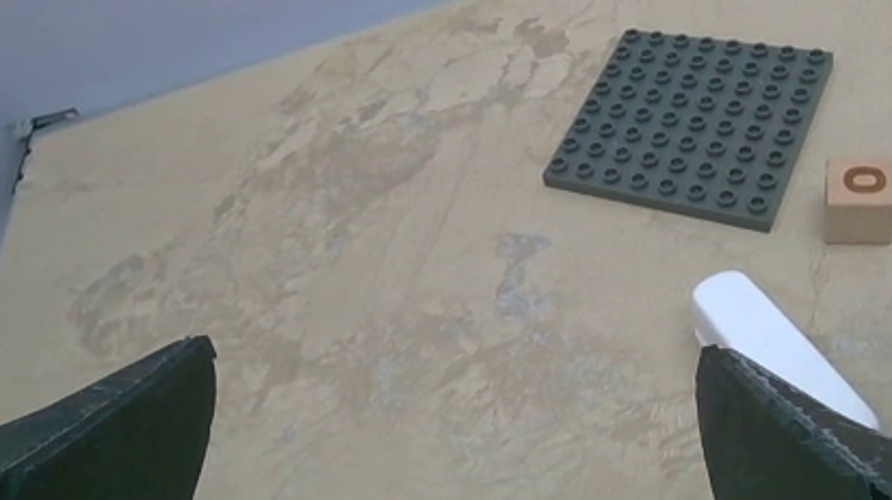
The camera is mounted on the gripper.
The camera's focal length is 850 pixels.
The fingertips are 0.23 m off the table.
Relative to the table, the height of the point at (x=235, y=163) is 0.00 m.
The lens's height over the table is 0.35 m.
